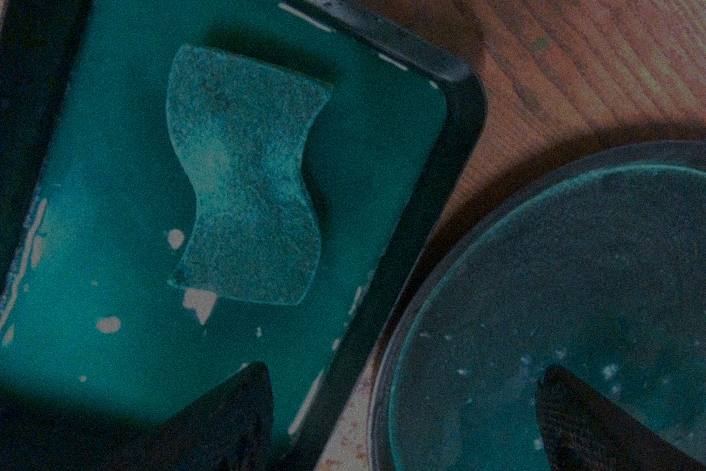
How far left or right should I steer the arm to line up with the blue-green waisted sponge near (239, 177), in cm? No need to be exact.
Left: 8 centimetres
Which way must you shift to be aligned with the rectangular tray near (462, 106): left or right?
Right
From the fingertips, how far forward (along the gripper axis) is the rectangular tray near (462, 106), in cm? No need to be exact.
Roughly 16 centimetres
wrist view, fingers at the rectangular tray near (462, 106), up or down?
Up
